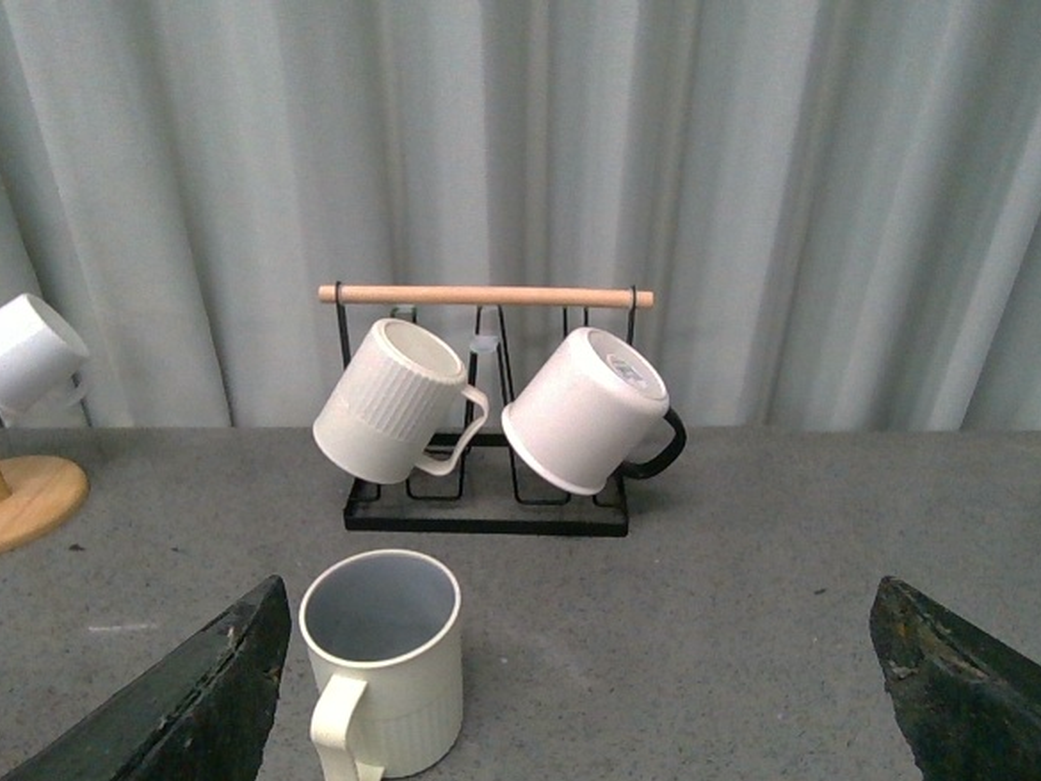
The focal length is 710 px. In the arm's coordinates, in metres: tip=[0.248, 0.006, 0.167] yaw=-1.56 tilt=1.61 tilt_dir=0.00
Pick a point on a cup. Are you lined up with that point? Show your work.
Cup: pixel (387, 687)
Where the gripper would land if lowered vertically: below the image
Error right in the image: about -0.071 m
Error up in the image: about 0.163 m
Image right, in the arm's axes = (cos(yaw), sin(yaw)) = (cos(-1.56), sin(-1.56)) = (0.011, -1.000)
Image up, in the arm's axes = (-sin(yaw), cos(yaw)) = (1.000, 0.011)
Move = error right * image right + error up * image up = -0.071 * (0.011, -1.000) + 0.163 * (1.000, 0.011) = (0.162, 0.073) m
Target = tip + move = (0.248, 0.006) + (0.162, 0.073) = (0.410, 0.079) m
Distance to move = sqrt(0.162^2 + 0.073^2) = 0.178 m
Lined up (within 0.02 m)? 0.178 >= 0.02, so no
